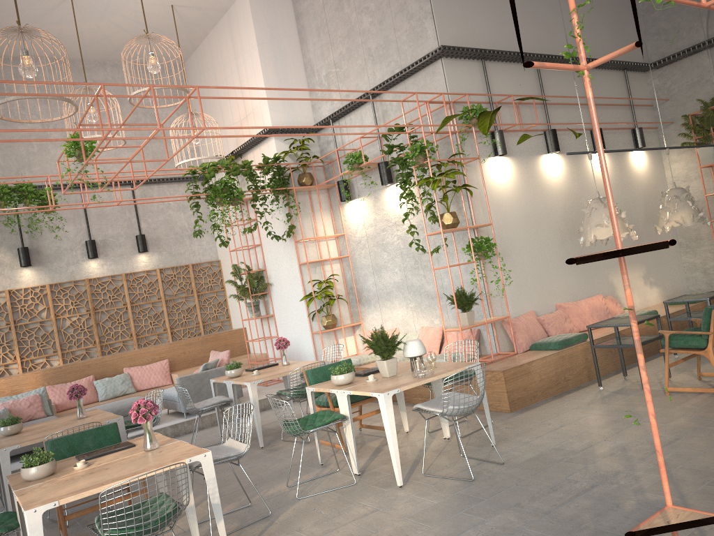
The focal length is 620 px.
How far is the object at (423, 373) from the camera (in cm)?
584.3
